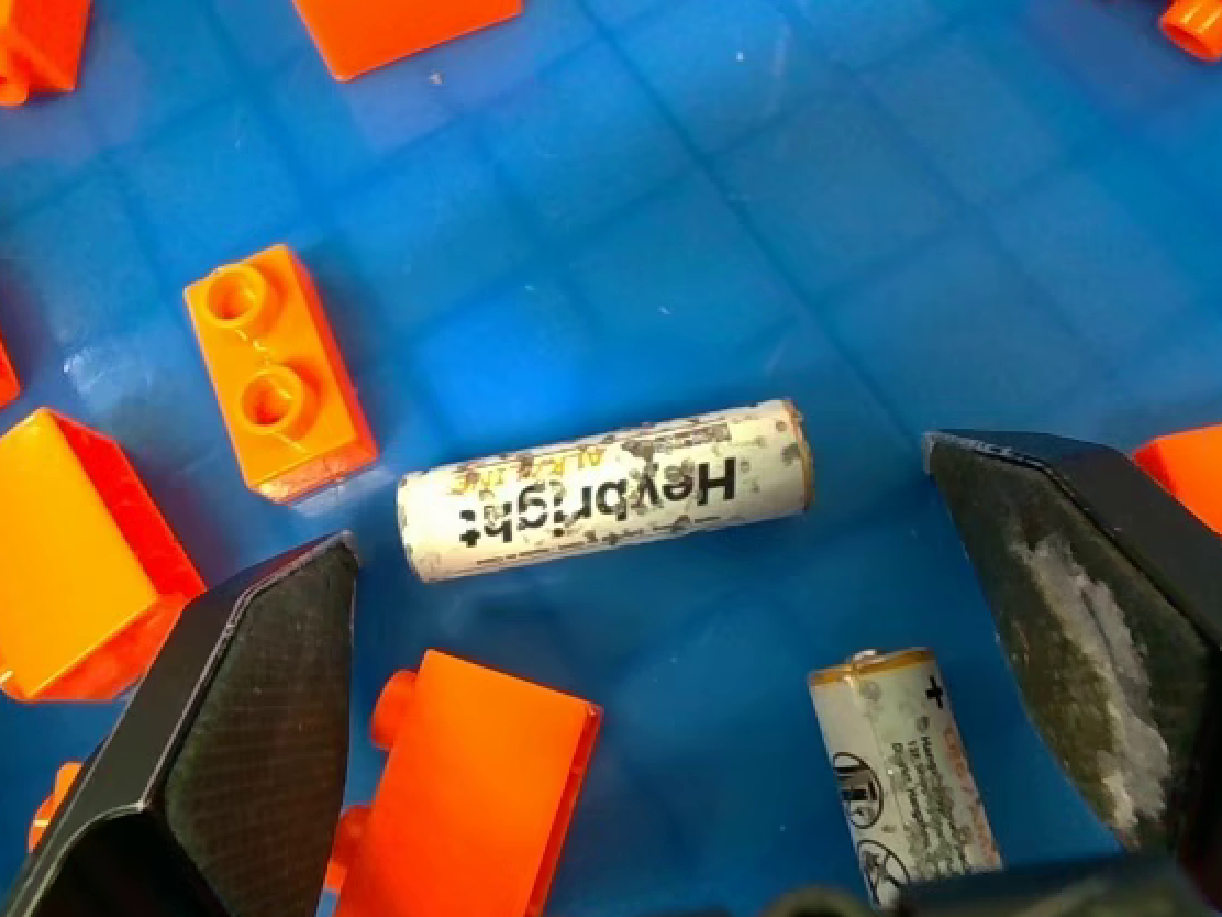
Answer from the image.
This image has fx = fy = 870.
[INFO] the battery at <724, 469> real-world length: 5 cm.
[INFO] range to the battery at <724, 469>: 10 cm.
